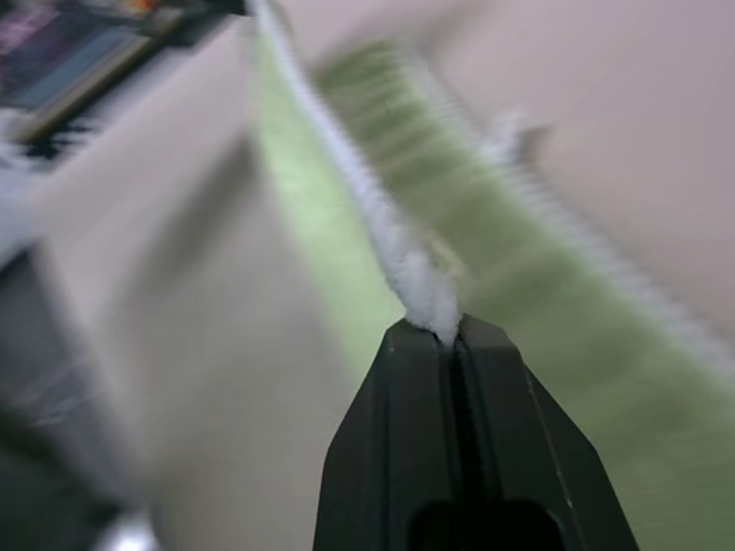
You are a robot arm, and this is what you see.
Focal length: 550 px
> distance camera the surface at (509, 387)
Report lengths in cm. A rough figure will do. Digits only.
7
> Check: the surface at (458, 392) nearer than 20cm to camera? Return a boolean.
True
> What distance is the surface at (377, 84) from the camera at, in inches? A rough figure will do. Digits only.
14
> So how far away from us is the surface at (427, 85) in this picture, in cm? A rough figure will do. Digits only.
33
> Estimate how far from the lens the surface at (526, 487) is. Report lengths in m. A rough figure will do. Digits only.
0.06
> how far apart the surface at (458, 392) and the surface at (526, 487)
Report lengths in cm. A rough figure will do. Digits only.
2
